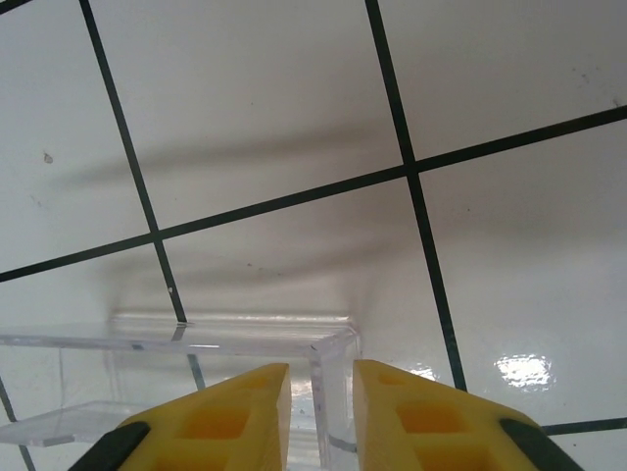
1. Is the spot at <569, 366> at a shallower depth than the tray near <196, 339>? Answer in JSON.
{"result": true}
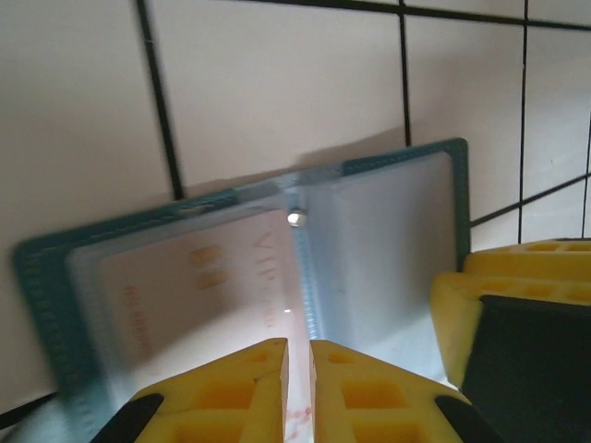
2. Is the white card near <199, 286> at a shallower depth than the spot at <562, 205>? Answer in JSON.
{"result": true}
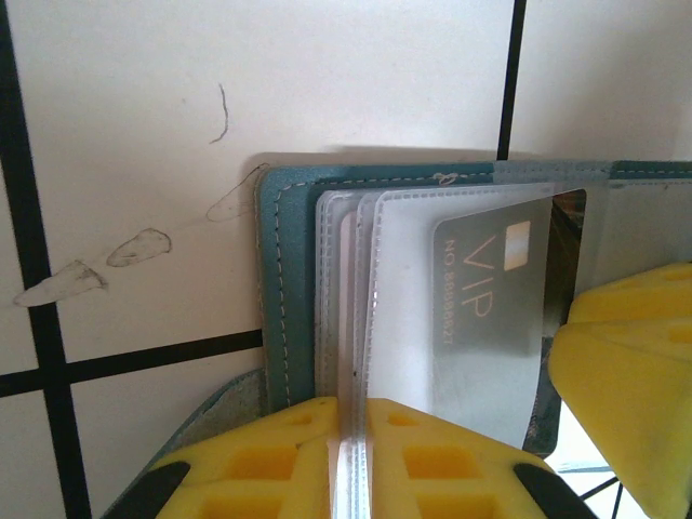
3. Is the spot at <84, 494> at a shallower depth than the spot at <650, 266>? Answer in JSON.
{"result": true}
